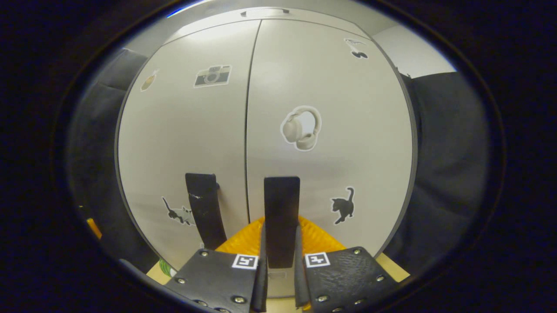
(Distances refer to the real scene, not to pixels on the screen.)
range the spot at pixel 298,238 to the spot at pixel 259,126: 117 millimeters
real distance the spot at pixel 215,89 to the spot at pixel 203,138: 63 millimeters
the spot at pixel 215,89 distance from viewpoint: 122 millimeters
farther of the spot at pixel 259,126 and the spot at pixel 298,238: the spot at pixel 259,126
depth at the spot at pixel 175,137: 122 millimeters
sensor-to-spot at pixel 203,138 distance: 125 millimeters
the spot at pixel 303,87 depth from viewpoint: 129 millimeters
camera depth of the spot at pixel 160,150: 121 millimeters
